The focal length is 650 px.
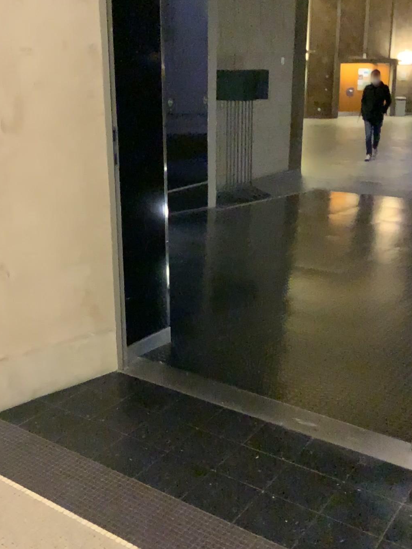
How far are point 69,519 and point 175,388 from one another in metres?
0.92

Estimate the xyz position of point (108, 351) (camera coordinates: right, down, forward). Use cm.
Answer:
(-45, 36, 298)

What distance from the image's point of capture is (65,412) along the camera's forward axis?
265cm

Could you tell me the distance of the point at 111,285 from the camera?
9.49 ft

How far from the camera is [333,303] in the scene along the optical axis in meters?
3.88

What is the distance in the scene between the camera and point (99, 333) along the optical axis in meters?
2.92

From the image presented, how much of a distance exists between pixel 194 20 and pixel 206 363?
5.32ft

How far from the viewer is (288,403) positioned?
2.76 meters

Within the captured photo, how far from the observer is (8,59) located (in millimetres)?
2361

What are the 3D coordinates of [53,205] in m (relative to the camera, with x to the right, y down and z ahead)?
(-0.62, -0.28, 2.62)

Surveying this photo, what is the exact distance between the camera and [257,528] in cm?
199

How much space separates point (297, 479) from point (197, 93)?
1834mm

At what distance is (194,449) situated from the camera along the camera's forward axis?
2.41 m

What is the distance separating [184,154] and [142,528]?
72.6 inches

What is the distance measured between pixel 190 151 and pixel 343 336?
1.29 m

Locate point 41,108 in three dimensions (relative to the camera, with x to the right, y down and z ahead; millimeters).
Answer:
(-641, -648, 2492)

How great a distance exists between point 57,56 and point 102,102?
0.83ft

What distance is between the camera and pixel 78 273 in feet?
9.10
